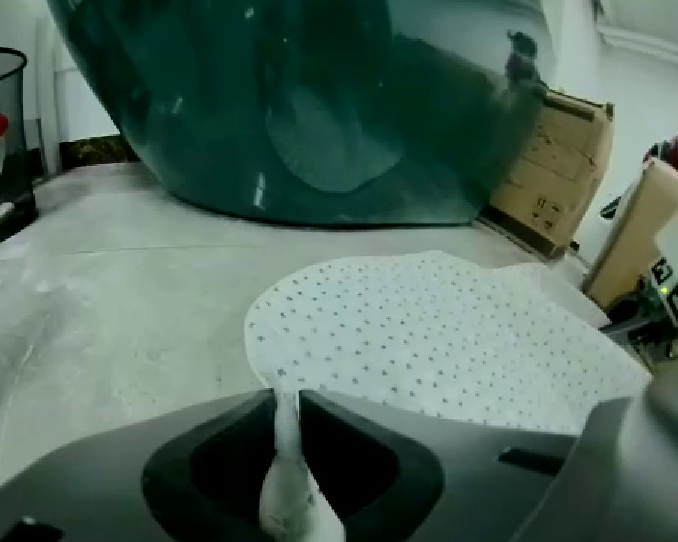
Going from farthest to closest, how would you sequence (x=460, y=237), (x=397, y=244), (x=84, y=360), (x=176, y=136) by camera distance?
(x=460, y=237) → (x=397, y=244) → (x=176, y=136) → (x=84, y=360)

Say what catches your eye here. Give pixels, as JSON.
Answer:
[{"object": "dark green bathtub", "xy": [286, 41]}]

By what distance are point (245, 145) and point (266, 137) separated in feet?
0.08

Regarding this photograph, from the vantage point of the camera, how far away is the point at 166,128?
0.618 feet

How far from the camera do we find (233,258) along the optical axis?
0.22 meters

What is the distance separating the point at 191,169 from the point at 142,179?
11.73 inches

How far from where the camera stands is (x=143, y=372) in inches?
3.84

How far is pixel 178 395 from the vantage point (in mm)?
98

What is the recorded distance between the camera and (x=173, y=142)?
0.20 metres

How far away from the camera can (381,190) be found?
13.13 inches

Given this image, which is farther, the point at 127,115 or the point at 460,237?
the point at 460,237

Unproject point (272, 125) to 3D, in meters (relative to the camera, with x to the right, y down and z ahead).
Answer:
(-0.062, -0.152, 0.205)

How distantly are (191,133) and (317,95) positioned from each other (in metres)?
0.14

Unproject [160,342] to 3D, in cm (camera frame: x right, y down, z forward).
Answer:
(-11.9, 4.9, 11.8)

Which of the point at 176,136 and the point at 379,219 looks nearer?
the point at 176,136

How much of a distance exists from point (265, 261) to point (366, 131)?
0.19 m

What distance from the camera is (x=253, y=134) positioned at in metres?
0.21

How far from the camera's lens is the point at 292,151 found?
22.9 centimetres
